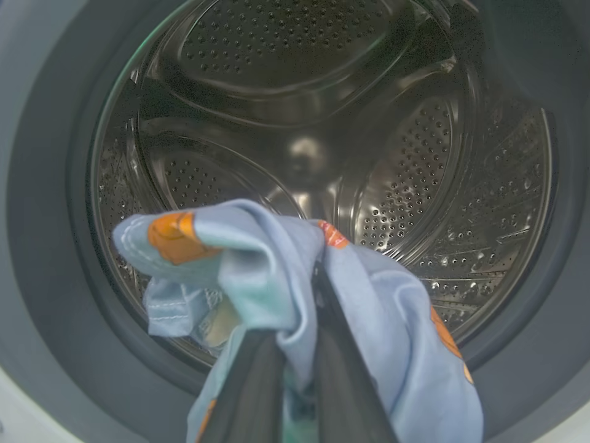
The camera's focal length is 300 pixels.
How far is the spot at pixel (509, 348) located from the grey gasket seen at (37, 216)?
28.5 cm
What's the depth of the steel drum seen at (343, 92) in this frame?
40.7 cm
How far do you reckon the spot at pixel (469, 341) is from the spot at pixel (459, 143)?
29.7 cm
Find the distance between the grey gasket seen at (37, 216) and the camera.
13.8 cm
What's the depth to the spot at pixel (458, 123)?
41.4 cm
